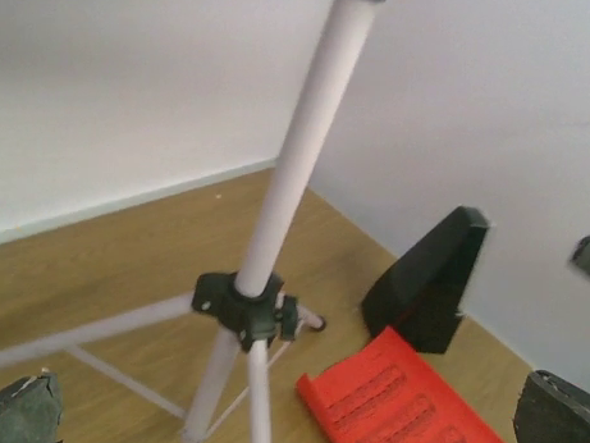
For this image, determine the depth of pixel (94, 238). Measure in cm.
63.8

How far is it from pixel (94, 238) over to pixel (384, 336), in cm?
39.1

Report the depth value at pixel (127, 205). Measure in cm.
71.5

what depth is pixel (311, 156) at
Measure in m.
0.258

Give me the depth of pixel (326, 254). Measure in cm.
76.8

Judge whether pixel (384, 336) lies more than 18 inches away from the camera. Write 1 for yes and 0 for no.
1

